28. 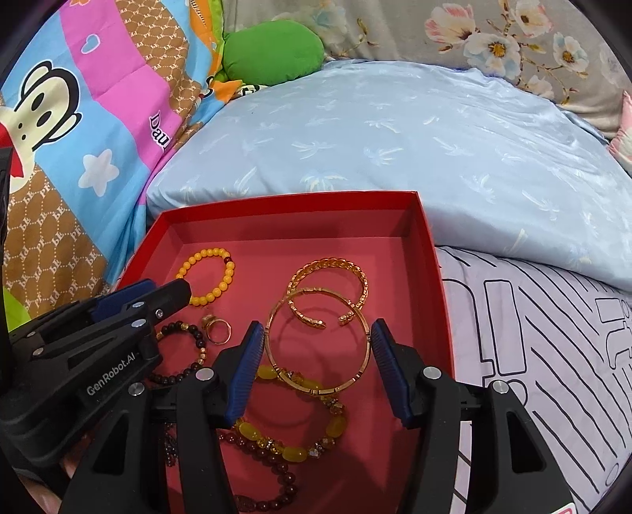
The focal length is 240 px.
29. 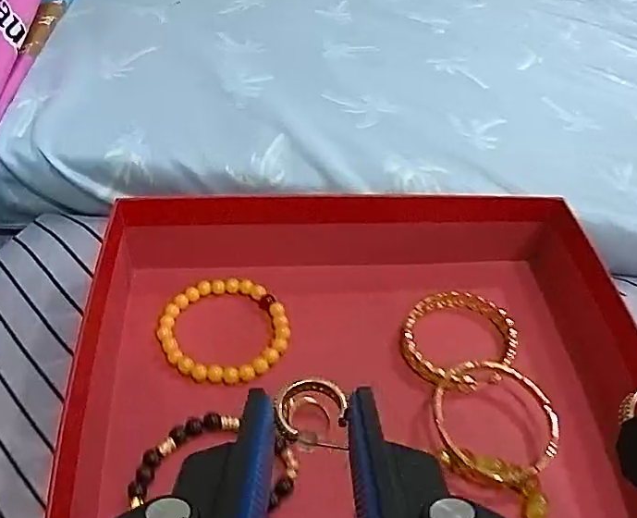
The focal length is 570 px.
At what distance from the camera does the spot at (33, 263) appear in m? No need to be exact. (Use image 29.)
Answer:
Estimated at 0.30m.
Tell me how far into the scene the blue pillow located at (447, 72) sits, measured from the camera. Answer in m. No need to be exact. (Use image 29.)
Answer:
I'd say 0.42m.
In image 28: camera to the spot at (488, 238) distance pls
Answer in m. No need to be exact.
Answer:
Looks like 0.17m.
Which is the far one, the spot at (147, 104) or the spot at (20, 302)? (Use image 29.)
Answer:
Looks like the spot at (147, 104).
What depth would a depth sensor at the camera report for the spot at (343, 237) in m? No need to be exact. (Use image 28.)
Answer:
Maybe 0.21m.
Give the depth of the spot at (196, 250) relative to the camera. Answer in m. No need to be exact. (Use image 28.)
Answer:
I'd estimate 0.23m.
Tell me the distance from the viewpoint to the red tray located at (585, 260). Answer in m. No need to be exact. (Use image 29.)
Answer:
0.27m from the camera.
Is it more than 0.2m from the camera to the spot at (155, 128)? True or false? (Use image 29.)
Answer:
true
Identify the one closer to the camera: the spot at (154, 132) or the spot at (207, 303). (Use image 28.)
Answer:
the spot at (207, 303)
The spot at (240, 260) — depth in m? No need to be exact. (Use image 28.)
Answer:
It's about 0.21m away.
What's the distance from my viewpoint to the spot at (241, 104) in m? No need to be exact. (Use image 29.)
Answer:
The depth is 0.35m.
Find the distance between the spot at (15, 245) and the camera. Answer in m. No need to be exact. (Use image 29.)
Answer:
The spot at (15, 245) sits about 0.31m away.
